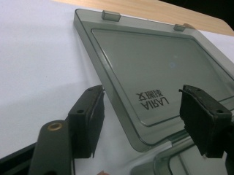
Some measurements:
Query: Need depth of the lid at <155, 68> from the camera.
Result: Around 16.6 cm
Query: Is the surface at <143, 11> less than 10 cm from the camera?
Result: No
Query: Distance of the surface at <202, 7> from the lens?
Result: Around 102.2 cm
